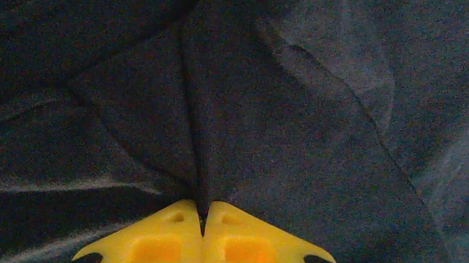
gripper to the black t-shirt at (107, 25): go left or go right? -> I'm going with left.
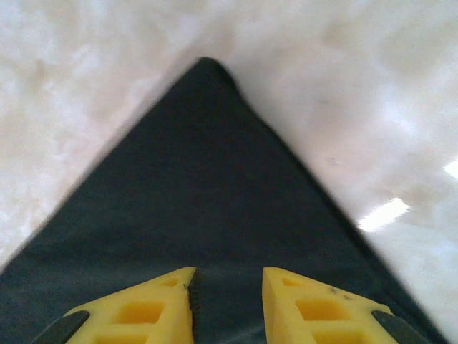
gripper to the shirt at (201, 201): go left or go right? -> I'm going with left.
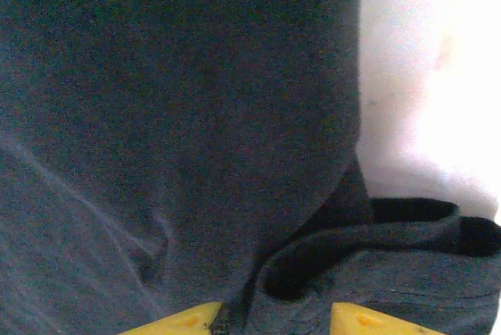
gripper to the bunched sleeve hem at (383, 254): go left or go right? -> I'm going with right.
